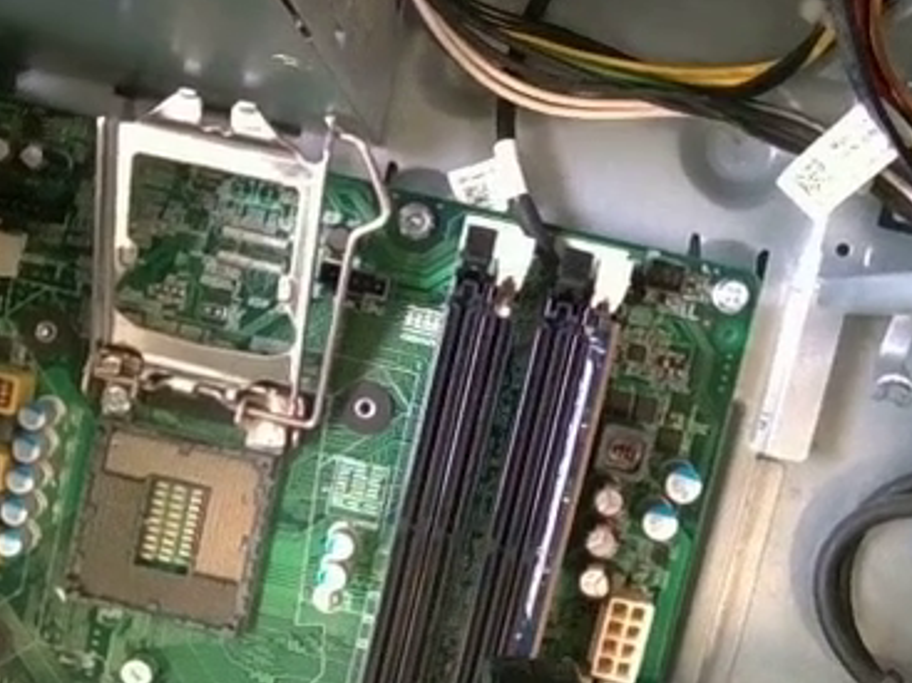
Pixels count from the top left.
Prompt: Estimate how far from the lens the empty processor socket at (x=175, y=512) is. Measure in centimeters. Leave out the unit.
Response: 22.5

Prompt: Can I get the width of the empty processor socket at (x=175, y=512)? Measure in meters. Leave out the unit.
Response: 0.041

